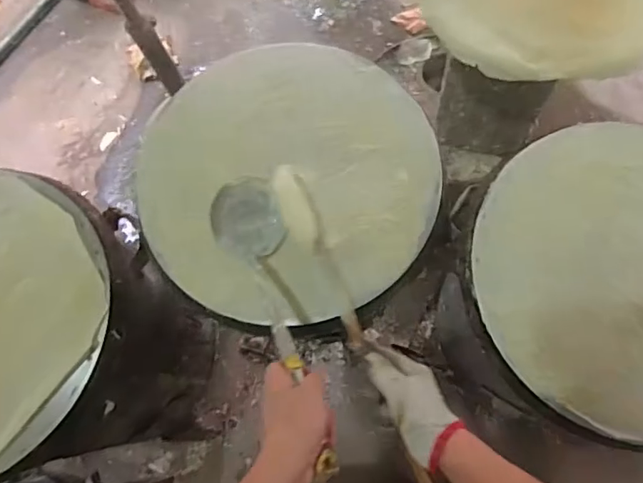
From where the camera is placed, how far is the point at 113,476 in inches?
53.62

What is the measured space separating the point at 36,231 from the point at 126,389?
0.242 meters

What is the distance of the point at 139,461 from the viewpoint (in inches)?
54.53

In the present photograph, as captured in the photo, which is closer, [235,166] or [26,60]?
[235,166]

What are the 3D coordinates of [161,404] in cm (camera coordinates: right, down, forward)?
(-27.7, 28.2, 93.3)

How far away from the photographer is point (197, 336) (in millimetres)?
1033

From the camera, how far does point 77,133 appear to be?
65.86 inches

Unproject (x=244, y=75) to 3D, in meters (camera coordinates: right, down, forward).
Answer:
(-0.110, -0.239, 0.740)

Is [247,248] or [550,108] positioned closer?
[247,248]

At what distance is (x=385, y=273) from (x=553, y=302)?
212 millimetres

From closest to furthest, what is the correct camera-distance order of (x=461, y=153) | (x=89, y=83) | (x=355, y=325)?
(x=355, y=325)
(x=461, y=153)
(x=89, y=83)

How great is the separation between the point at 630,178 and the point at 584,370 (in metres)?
0.250

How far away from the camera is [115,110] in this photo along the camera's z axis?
1697 millimetres

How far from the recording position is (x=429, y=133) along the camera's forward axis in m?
0.676

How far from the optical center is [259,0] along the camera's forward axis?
1.798m

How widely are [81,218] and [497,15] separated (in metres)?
0.638

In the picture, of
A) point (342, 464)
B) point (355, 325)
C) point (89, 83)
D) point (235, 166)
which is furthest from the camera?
point (89, 83)

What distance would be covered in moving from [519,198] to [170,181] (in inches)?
17.58

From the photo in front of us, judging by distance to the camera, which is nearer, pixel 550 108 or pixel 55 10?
pixel 550 108

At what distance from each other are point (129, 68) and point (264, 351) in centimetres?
106.1

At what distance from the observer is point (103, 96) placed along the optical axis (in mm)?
1688

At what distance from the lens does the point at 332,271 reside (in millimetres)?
627

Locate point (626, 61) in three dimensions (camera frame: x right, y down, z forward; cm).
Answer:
(42.3, -24.9, 68.2)
